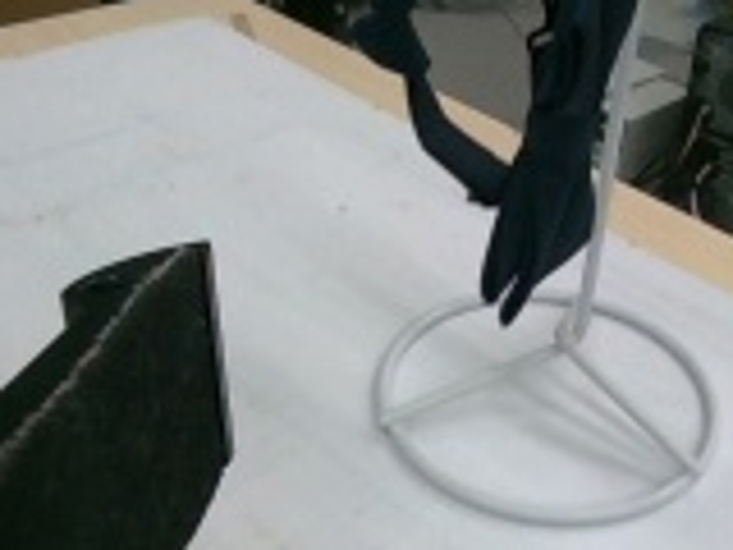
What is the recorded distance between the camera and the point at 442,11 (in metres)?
2.70

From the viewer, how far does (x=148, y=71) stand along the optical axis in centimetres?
65.6

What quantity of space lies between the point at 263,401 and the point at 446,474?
81mm

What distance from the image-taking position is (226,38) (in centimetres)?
70.2

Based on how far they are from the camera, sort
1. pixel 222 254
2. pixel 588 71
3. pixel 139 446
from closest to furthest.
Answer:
pixel 139 446 → pixel 588 71 → pixel 222 254

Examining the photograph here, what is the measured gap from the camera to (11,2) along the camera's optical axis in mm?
2137

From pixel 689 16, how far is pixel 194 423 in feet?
9.06

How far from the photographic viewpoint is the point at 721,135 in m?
1.65

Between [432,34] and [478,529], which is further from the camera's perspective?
[432,34]

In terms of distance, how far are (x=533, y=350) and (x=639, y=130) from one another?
1.46 meters

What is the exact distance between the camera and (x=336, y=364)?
0.42 m

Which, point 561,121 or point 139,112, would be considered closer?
point 561,121

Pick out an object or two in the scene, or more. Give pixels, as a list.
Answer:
- stand [602, 249]

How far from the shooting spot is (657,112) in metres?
1.77

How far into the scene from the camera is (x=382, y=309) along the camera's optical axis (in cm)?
44.8

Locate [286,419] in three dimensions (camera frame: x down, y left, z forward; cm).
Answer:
(5.5, 2.9, 39.0)

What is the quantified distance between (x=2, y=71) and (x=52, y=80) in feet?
0.11

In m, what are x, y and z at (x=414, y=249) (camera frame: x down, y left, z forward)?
(-0.012, -0.025, 0.488)
